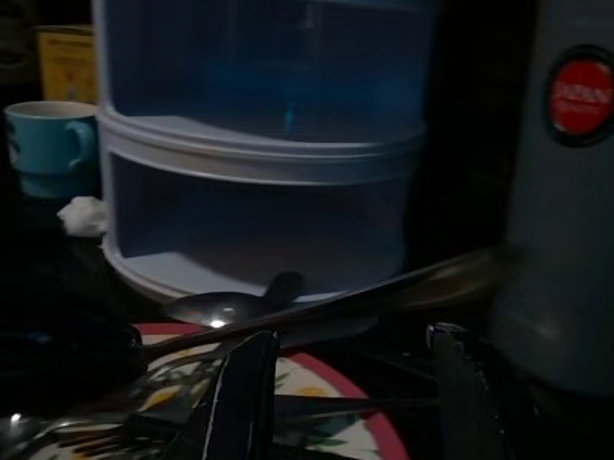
What depth does the camera see the point at <192, 371> at? Roughly is fine. Tell me briefly.
Depth: 28 cm.
Estimate the distance that separates the blue mug at pixel <55, 146> and the point at <38, 456>. Roughly is fine. Answer in a sentence.
It comes to 35 cm.
How far into the scene is the point at <593, 97>, counting from the camera? Roughly is fine. Tell me briefly.
Roughly 28 cm.
How far is it from the point at <14, 429> over to the point at <192, 371>? Roughly is fine. Tell me briefly.
Around 8 cm, point to point.
How far do you reckon the point at <583, 118> is from the point at <593, 97>? Roughly is fine. Tell me briefly.
Approximately 1 cm.
distance camera the point at <119, 94>
Roughly is fine. Tell me briefly.
Close to 38 cm.
